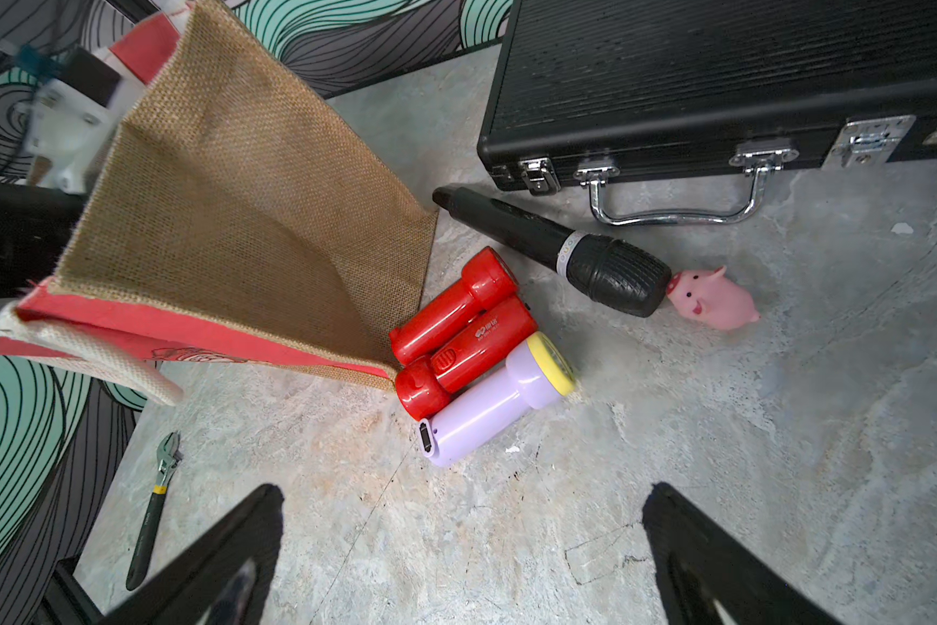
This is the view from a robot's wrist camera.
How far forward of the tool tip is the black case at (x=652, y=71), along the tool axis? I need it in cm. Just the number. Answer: 23.7
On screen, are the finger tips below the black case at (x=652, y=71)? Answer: yes
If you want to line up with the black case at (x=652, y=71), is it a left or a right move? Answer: right
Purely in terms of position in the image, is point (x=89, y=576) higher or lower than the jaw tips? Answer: lower
